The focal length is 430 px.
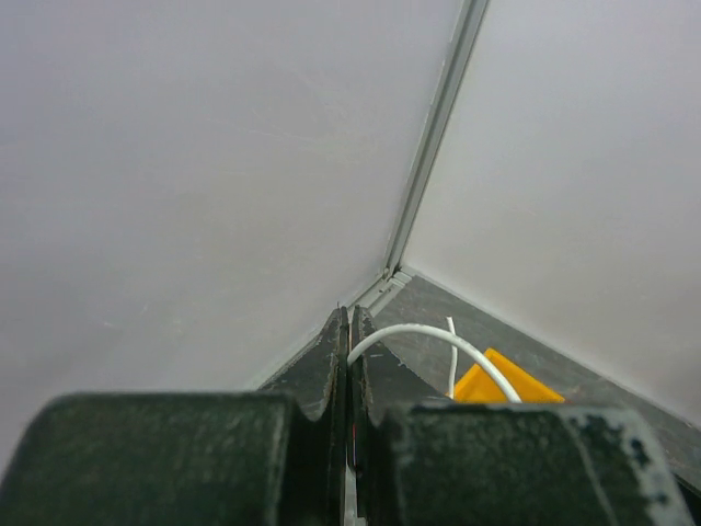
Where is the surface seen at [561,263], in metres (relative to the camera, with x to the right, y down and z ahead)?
(0.347, -0.001, 0.727)

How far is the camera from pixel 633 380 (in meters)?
0.731

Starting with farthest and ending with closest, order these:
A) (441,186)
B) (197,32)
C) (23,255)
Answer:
(441,186) > (197,32) > (23,255)

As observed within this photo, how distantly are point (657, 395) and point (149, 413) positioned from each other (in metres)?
0.888

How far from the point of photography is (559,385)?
0.696 meters

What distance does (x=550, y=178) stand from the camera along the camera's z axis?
684mm

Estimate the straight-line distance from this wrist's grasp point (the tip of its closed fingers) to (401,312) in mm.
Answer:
619

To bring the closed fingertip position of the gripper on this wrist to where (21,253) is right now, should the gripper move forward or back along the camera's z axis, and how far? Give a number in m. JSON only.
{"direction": "forward", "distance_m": 0.111}

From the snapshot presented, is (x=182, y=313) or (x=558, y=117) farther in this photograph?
(x=558, y=117)

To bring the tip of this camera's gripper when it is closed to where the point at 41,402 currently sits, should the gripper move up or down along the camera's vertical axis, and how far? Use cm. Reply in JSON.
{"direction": "down", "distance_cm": 8.7}

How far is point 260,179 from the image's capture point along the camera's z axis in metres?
0.423

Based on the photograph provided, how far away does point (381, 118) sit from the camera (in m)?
0.579

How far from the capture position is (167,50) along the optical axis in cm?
27.7

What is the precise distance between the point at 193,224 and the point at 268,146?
0.341ft

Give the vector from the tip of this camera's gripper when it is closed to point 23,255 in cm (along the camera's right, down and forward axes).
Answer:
(-20.3, -2.4, 11.2)

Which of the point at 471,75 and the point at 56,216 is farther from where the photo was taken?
the point at 471,75

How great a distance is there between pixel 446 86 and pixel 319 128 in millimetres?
315

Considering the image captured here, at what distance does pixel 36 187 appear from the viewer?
0.817ft

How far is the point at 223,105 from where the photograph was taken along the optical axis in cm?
33.9

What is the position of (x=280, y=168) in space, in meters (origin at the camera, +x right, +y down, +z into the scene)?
(-0.079, -0.099, 0.442)

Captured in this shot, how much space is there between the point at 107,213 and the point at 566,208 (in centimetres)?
64.7

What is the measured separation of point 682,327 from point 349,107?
2.006 feet

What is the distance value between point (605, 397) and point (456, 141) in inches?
19.33

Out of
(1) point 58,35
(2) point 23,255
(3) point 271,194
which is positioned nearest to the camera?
(1) point 58,35

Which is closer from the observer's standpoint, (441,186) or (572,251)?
(572,251)

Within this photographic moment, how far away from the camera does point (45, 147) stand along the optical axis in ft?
0.796

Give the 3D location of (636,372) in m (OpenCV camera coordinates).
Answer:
(0.479, 0.185, 0.728)
